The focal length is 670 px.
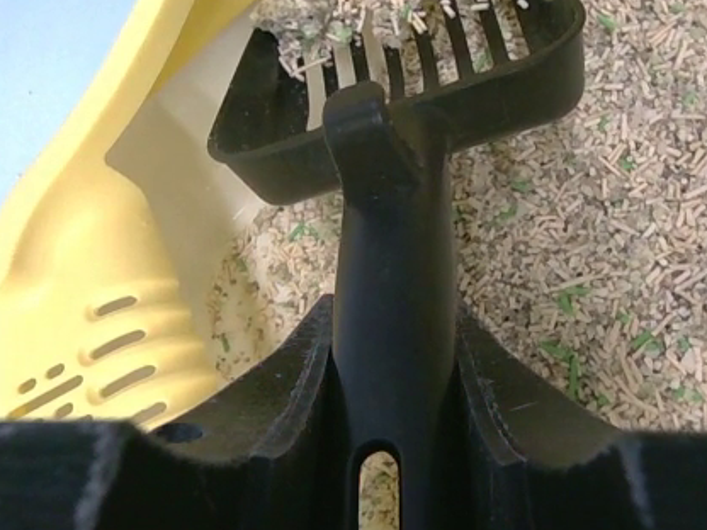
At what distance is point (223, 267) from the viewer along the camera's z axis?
0.300 m

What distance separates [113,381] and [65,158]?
0.068 meters

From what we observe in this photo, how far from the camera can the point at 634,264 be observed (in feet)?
0.646

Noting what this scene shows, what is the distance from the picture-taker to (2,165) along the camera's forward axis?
16.10 inches

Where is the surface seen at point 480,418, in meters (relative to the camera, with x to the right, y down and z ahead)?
(0.016, 0.019, 0.083)

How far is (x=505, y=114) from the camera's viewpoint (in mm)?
148

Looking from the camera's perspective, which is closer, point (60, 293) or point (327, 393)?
point (327, 393)

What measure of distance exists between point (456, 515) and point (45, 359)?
153 mm

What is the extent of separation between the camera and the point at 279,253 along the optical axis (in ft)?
0.942

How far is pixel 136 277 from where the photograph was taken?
20.8 cm

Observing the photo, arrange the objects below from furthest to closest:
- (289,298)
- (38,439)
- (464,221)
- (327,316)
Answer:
(289,298)
(464,221)
(327,316)
(38,439)

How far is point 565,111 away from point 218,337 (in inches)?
7.42

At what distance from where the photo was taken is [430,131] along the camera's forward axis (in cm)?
14.0

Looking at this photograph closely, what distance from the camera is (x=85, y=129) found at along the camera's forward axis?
0.653 feet

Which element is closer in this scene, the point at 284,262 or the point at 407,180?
the point at 407,180

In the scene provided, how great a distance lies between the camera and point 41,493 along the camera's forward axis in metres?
0.034

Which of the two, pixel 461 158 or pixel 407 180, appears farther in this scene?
pixel 461 158

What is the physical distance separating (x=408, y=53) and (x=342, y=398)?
0.124m

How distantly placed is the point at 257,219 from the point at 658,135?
0.169 meters

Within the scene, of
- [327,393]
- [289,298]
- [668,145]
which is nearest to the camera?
[327,393]

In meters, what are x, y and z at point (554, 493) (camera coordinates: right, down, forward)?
(0.014, 0.016, 0.045)

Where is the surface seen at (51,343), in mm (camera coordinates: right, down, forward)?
(-89, 23, 204)

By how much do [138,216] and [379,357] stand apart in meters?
0.137
